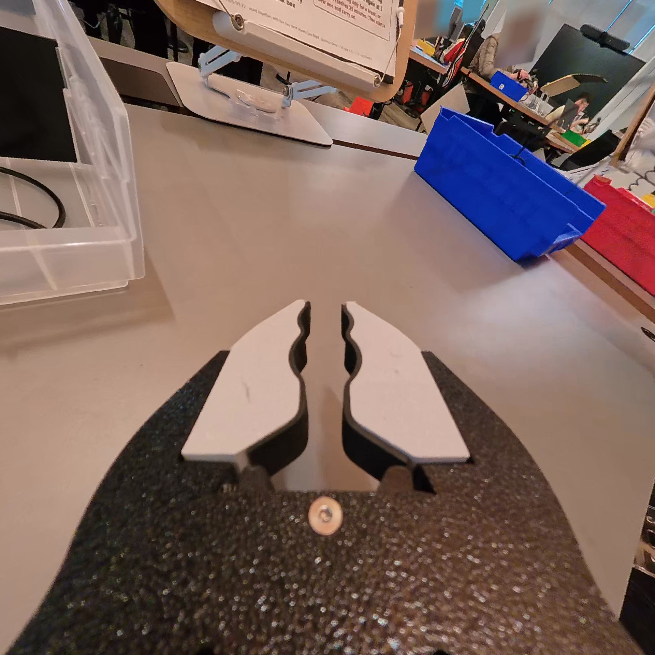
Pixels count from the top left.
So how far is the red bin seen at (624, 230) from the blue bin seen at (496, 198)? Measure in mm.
Around 398 millimeters, point to point.

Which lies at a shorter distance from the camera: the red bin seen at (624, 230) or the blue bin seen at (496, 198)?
That's the blue bin.

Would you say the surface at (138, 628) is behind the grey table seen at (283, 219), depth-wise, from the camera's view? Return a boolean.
False

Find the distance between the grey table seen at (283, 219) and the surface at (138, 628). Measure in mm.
Close to 292 millimeters.

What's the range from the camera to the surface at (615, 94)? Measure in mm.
Close to 4357 millimeters.

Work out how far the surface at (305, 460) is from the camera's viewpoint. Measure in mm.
Around 156 millimeters.

